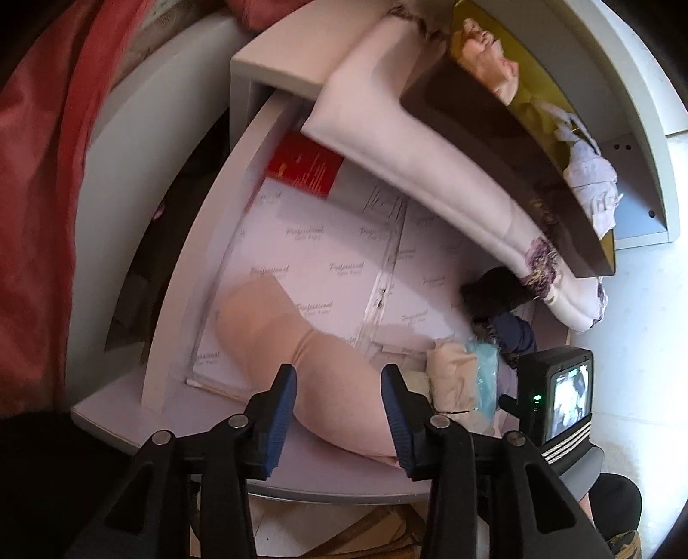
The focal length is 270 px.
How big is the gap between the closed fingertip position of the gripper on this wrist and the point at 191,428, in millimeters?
109

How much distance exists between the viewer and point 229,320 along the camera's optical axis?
19.9 centimetres

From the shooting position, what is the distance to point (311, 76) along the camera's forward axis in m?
0.121

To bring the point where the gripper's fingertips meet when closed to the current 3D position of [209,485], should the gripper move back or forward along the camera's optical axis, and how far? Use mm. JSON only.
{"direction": "back", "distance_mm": 84}

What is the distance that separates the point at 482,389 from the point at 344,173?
271 millimetres

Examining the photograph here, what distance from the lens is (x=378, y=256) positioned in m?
0.264

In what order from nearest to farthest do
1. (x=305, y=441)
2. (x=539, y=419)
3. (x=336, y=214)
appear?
(x=539, y=419)
(x=305, y=441)
(x=336, y=214)

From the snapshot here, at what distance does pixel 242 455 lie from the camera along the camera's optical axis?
6.5cm

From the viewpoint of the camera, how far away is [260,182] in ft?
0.741

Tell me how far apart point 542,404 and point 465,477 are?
0.133m

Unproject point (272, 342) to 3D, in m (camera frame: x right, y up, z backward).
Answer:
(-0.050, -0.033, -0.188)

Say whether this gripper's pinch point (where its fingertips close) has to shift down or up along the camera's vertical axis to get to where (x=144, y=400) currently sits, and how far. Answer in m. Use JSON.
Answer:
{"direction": "down", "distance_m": 0.033}

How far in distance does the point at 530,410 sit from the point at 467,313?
0.577 ft

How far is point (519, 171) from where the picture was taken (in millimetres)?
150

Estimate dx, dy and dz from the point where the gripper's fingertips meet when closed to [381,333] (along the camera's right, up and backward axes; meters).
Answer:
(0.042, -0.001, -0.131)

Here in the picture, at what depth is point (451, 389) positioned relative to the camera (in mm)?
234

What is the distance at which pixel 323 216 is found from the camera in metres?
0.245

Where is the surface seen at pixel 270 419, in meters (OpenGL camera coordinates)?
(-0.023, -0.040, -0.079)

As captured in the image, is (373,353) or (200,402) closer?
(200,402)

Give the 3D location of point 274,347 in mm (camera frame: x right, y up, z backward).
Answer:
(-48, -36, -186)

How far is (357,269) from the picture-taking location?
0.836ft

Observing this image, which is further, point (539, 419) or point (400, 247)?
point (400, 247)

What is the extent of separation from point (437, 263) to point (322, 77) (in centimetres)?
23.0

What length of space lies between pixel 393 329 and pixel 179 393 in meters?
0.211

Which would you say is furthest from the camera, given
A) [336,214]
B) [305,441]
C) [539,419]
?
[336,214]

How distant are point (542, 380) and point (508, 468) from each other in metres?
0.117

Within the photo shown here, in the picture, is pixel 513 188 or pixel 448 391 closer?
pixel 513 188
